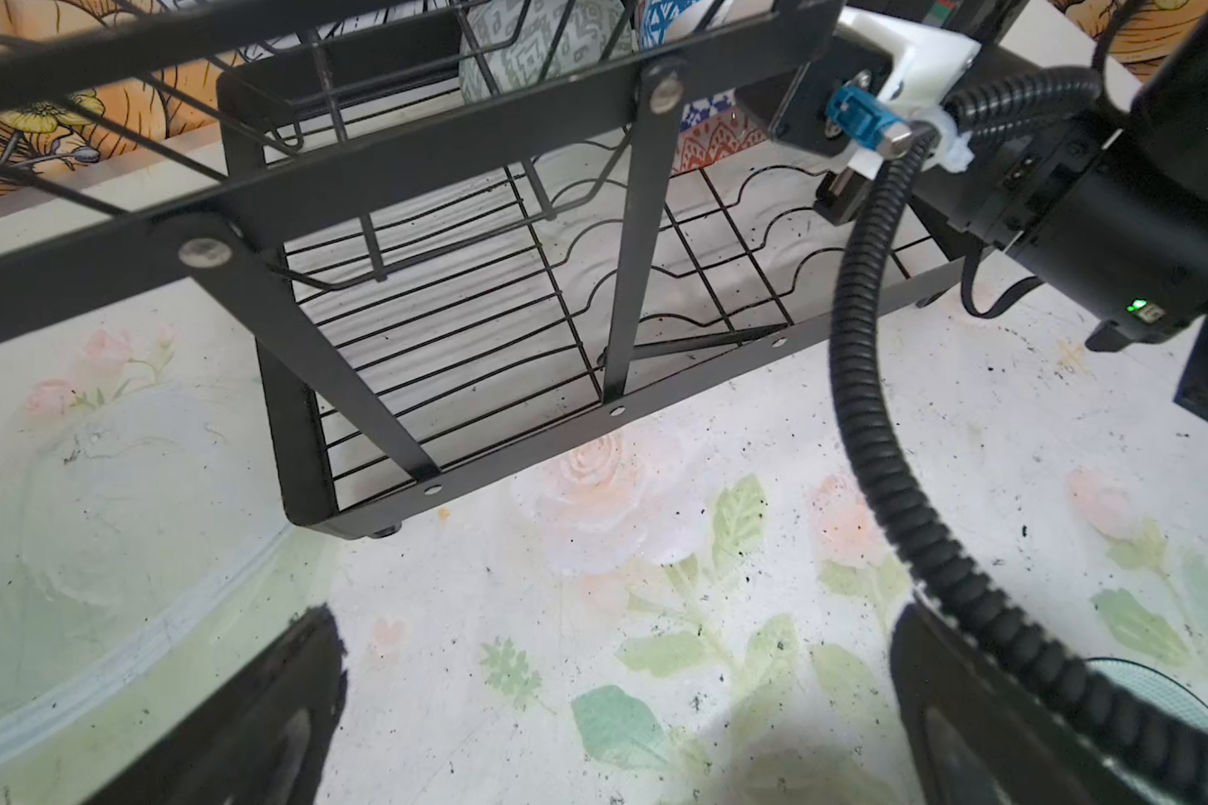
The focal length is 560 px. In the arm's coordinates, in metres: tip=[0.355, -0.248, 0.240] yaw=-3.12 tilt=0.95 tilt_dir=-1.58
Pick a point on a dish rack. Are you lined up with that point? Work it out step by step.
Dish rack: at (446, 128)
Going straight down, the gripper lands at: (598, 640)
Error right in the image ≈ -0.033 m
Error up in the image ≈ 0.085 m
Image right, in the arm's axes = (cos(yaw), sin(yaw)) = (cos(-3.12), sin(-3.12)) = (-1.000, -0.022)
Image up, in the arm's axes = (-sin(yaw), cos(yaw)) = (0.022, -1.000)
Move = error right × image right + error up × image up = -0.033 × (-1.000, -0.022) + 0.085 × (0.022, -1.000) = (0.035, -0.084) m
Goal = tip + move = (0.355, -0.248) + (0.035, -0.084) = (0.390, -0.332) m
Distance to move = √(0.035² + (-0.084)²) = 0.091 m
Lined up (within 0.02 m)? 0.091 ≥ 0.02, so no
